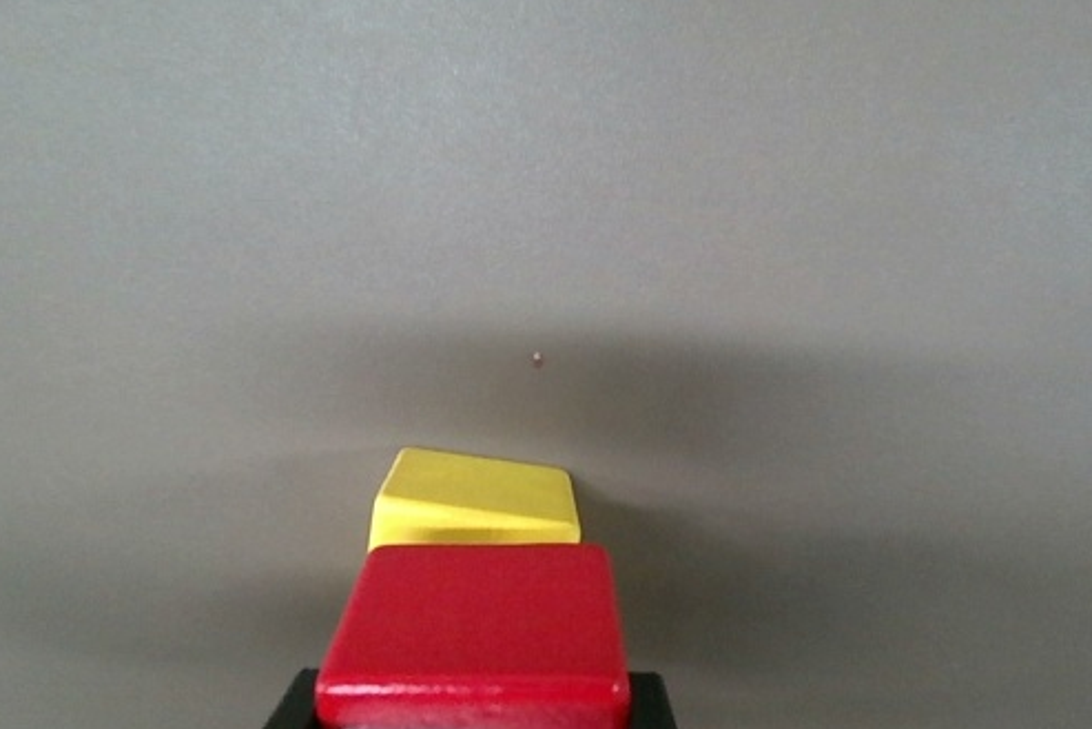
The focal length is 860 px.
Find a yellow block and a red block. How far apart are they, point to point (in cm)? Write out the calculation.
Yellow block: at (439, 495), depth ≈ 22.2 cm
Red block: at (472, 681), depth ≈ 14.0 cm
Gap in the image plane ≈ 2.5 cm
Depth gap = 22.2 − 14.0 = 8.2 cm
Straight-line distance = √(gap in the image plane² + depth gap²) = √(2.5² + 8.2²) = 8.6 cm
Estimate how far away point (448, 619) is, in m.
0.16
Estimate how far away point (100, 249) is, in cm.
23.8
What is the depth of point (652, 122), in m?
0.23
